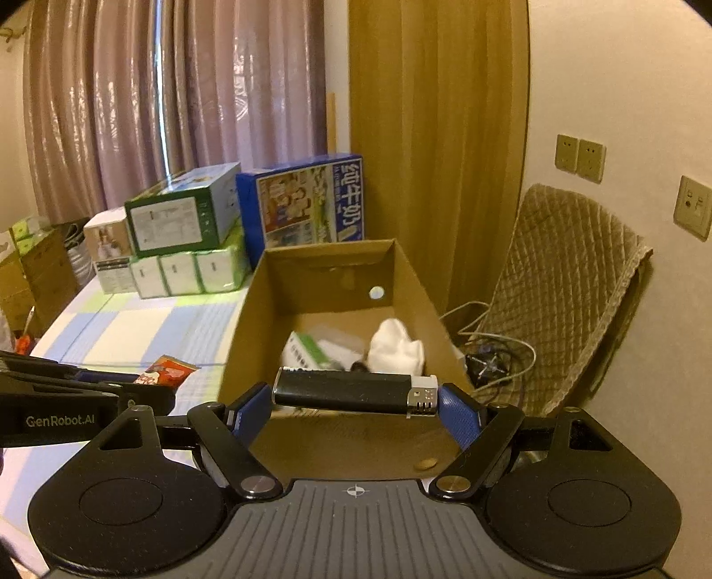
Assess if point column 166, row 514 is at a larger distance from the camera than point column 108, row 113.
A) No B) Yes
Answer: A
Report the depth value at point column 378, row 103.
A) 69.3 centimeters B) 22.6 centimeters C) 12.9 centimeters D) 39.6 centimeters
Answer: A
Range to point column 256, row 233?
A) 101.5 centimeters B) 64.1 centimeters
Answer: B
